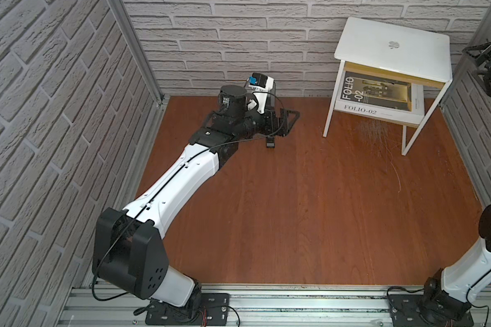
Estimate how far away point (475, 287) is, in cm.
59.3
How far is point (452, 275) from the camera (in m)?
0.638
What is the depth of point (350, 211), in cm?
92.2
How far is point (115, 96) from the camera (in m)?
0.962
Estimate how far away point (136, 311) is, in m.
0.717
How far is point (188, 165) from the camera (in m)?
0.530
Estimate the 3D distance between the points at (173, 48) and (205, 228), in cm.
64.3
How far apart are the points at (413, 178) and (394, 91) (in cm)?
29.9
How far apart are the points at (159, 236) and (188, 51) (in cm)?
82.6
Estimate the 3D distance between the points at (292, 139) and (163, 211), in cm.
67.6
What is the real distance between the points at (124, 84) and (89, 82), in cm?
19.0
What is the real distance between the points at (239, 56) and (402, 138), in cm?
67.5
